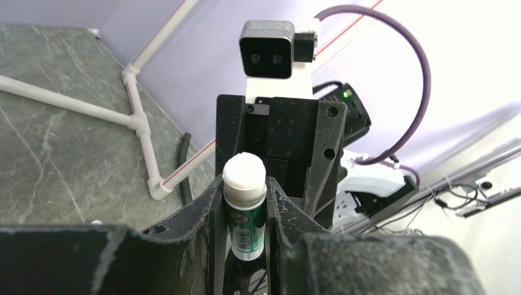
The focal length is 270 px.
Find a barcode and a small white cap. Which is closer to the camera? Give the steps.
Barcode: at (241, 232), depth ≈ 12.9 cm
Small white cap: at (244, 170), depth ≈ 10.8 cm
Depths: 10.8 < 12.9
Closer: small white cap
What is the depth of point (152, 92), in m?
0.85
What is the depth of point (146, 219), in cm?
54.3
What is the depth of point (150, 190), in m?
0.58
